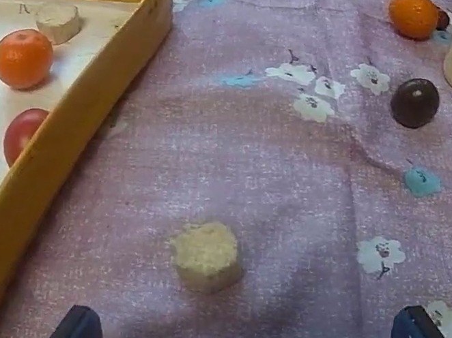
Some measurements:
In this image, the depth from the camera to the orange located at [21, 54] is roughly 0.193 metres.
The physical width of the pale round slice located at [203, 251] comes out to 0.024 metres.
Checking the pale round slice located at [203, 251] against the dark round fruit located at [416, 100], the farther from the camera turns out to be the dark round fruit.
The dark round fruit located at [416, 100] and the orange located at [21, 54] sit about 0.210 metres from each other.
